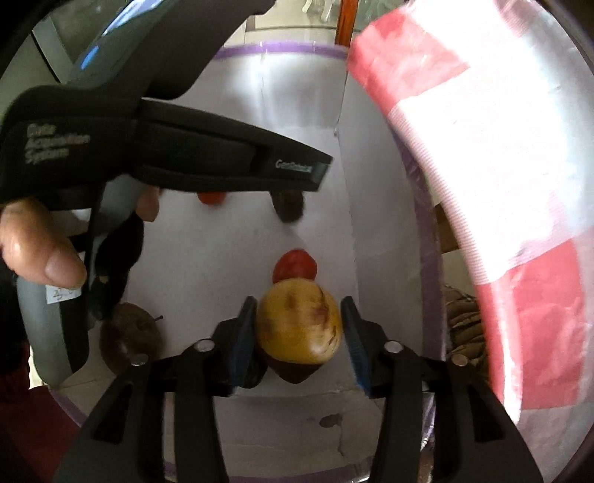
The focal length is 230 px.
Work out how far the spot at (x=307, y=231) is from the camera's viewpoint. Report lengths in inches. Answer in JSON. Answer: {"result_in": 8}
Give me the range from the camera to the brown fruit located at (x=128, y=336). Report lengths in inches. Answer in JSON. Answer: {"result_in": 5}
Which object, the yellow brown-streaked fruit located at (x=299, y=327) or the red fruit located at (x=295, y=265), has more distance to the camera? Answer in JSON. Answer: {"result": "red fruit"}
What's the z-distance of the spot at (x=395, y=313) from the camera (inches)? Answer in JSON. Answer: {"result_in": 5}
